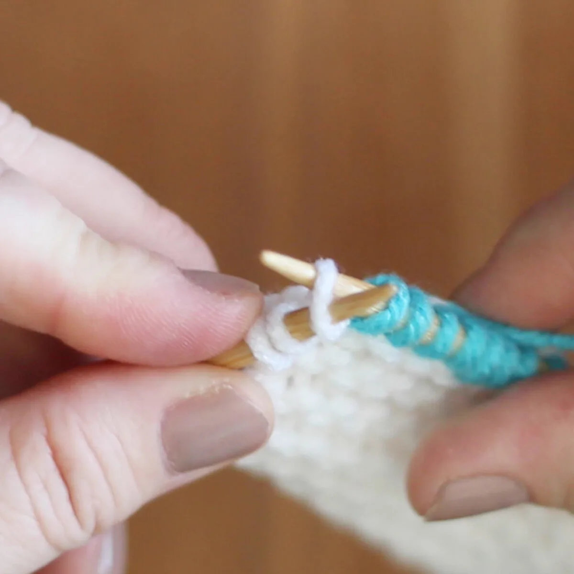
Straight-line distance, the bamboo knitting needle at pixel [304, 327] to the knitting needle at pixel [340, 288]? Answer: 0.3 inches.
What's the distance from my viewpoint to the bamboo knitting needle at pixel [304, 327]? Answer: 5.6 inches.
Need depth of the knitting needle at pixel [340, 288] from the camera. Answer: 5.5 inches.
